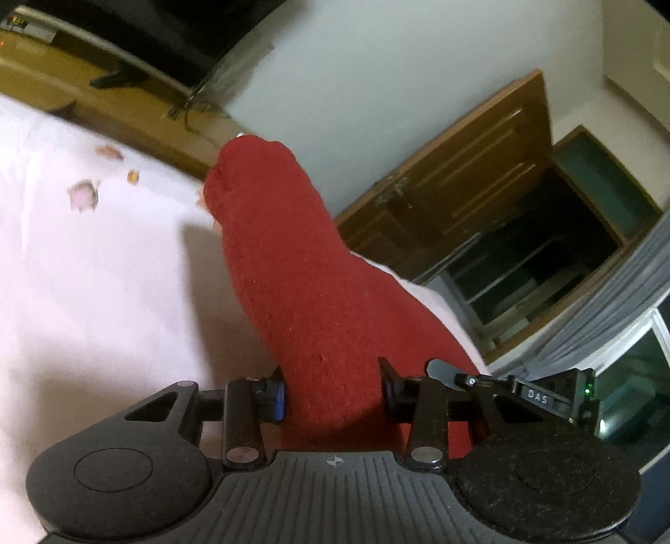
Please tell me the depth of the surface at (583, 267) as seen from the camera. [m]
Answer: 2.518 m
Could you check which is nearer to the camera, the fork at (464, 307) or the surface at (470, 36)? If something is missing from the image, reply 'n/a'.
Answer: n/a
